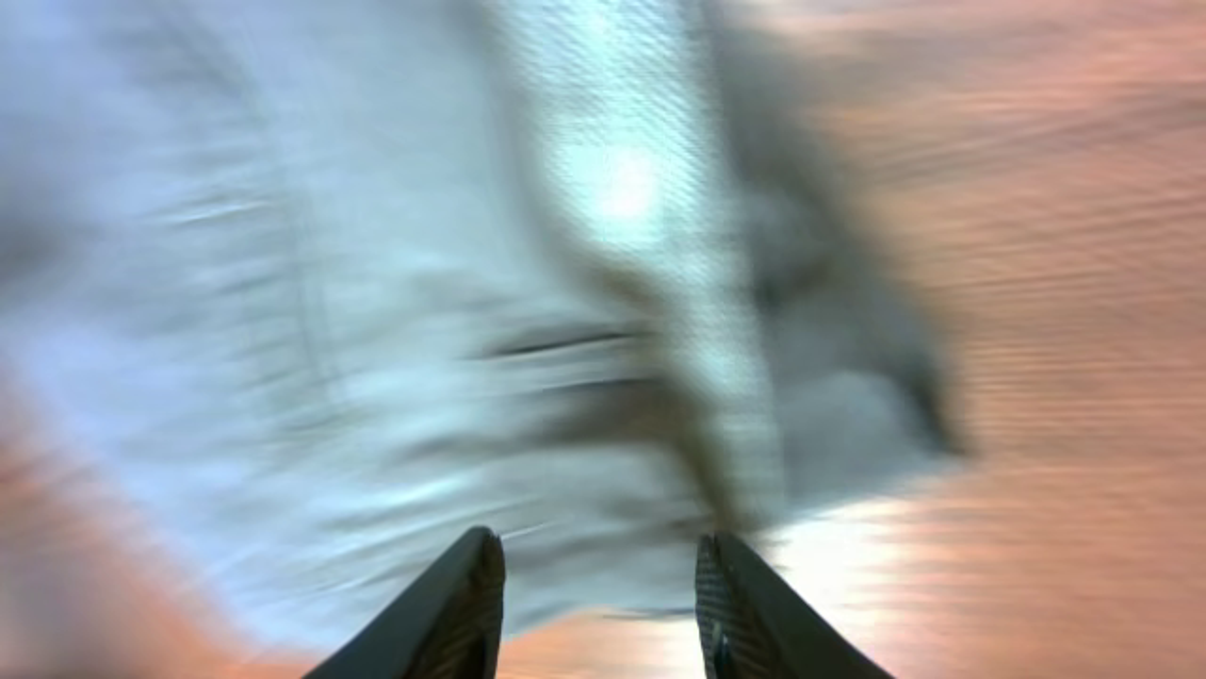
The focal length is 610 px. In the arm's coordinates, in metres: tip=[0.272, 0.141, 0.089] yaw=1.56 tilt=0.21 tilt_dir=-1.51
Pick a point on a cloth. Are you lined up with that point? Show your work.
Cloth: pixel (321, 347)
Where the gripper would land: (668, 317)
Offset right in the picture ≈ -0.121 m
Offset up in the picture ≈ -0.023 m
Picture right, in the arm's axes = (cos(yaw), sin(yaw)) = (cos(1.56), sin(1.56)) = (0.011, 1.000)
Picture up, in the arm's axes = (-sin(yaw), cos(yaw)) = (-1.000, 0.011)
Move = offset right · picture right + offset up · picture up = -0.121 · (0.011, 1.000) + (-0.023) · (-1.000, 0.011) = (0.022, -0.121) m
Goal = tip + move = (0.272, 0.141) + (0.022, -0.121) = (0.294, 0.020) m
Length of the move = √(0.022² + (-0.121)²) = 0.123 m
Lined up (within 0.02 m)? 0.123 ≥ 0.02, so no
